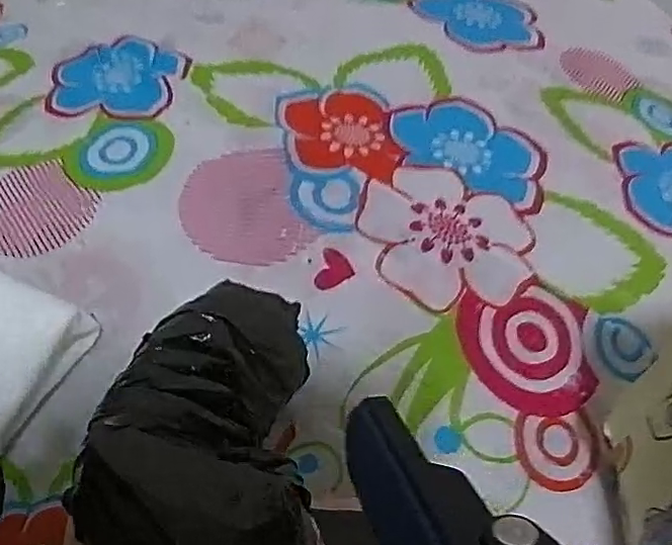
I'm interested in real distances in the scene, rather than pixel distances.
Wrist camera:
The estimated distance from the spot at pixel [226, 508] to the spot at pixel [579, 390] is 0.131 m.
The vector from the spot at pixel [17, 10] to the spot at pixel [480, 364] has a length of 0.357 m.
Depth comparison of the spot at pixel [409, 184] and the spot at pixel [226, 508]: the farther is the spot at pixel [409, 184].
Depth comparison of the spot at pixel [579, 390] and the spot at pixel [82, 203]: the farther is the spot at pixel [82, 203].
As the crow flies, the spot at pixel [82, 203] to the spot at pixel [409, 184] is 0.131 m.
